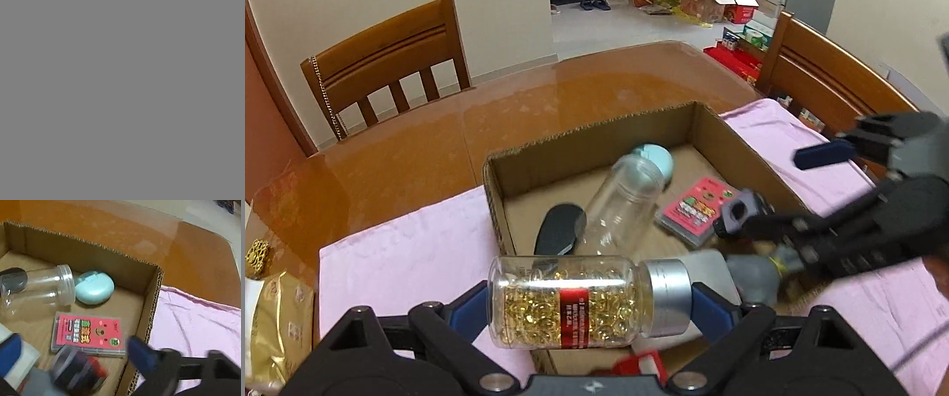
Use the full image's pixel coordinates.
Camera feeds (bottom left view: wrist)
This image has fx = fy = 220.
Please compute the straight-line distance between the pink cloth at x=200, y=321 and pixel x=196, y=283. A rough figure will do. Answer in a sentence.
Answer:
The distance separating the pink cloth at x=200, y=321 and pixel x=196, y=283 is roughly 3 inches.
I want to know how far the pale blue oval case at x=95, y=287 is from the camera. A rough figure will do. Answer in a sentence.
Answer:
The photo places the pale blue oval case at x=95, y=287 at a depth of 11 inches.
Tell me how far into the scene the glossy brown table at x=83, y=212 sits, measured from the camera. A rough figure will do. Answer in a sentence.
Answer:
The glossy brown table at x=83, y=212 appears at a camera distance of 18 inches.
Distance between the pink card case at x=89, y=334 and pixel x=208, y=204 please
A rough figure will do. Answer in a sentence.
Answer:
The real-world distance between the pink card case at x=89, y=334 and pixel x=208, y=204 is approximately 120 inches.
distance from camera to pixel x=54, y=321? A rough figure will do. Answer in a sentence.
Answer:
The camera sees pixel x=54, y=321 at a depth of 10 inches.
Which would the camera see as farther away: the pink cloth at x=200, y=321 or the pink card case at x=89, y=334? Answer in a sentence.
Answer:
For the pink cloth at x=200, y=321 versus the pink card case at x=89, y=334, the deeper object is the pink cloth.
